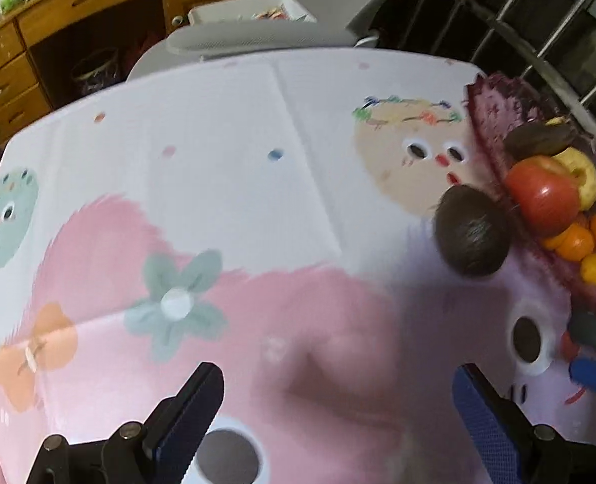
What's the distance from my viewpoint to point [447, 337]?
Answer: About 19.2 centimeters.
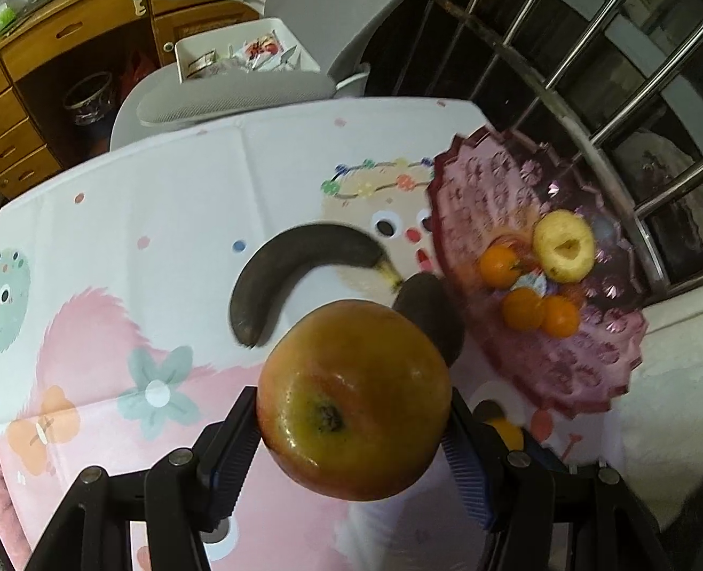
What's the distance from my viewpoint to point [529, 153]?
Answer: About 29.3 centimeters.
